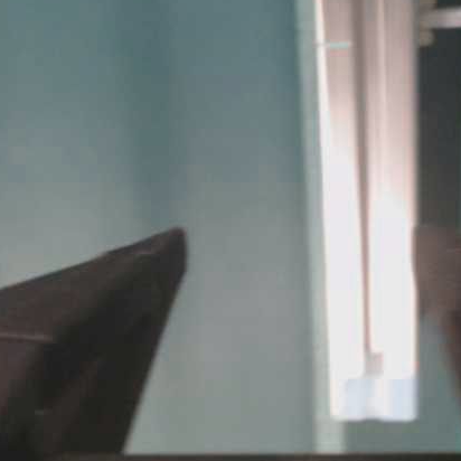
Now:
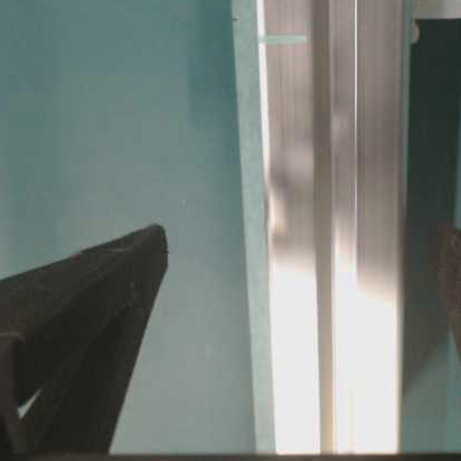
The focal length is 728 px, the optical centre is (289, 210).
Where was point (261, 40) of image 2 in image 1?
[320, 45]
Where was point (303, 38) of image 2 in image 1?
[348, 43]
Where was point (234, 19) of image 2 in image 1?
[300, 30]
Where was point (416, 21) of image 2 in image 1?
[430, 28]
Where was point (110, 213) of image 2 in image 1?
[204, 175]
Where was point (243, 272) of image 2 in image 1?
[302, 219]
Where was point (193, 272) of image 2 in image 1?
[265, 219]
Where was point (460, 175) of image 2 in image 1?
out of view
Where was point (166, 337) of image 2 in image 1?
[244, 270]
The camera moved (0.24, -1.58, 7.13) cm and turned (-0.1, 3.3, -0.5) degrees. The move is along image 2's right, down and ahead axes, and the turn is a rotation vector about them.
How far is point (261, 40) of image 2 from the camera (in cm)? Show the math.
Match in image 1: (320, 45)
Lens distortion: small
Corrected for the turn = (320, 45) rotated by (0.1, -3.3, 0.5) degrees = (279, 44)
Disparity in x = 279 - 261 = 18 px
Pixels from centre = 279 - 289 = -10 px
Depth = (focal length · move right - pixels from centre · move ahead) / disparity = (728 · 0.24 - (-10) · 7.13) / 18 = (174.72 - (-71.3)) / 18 = 246.02 / 18 = 13.7 cm
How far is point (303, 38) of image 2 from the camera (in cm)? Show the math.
Match in image 1: (348, 43)
Lens distortion: small
Corrected for the turn = (348, 43) rotated by (0.1, -3.3, 0.5) degrees = (307, 43)
Disparity in y = 43 - 38 = 5 px, too small to triangulate
Depth ≈ 13.9 cm
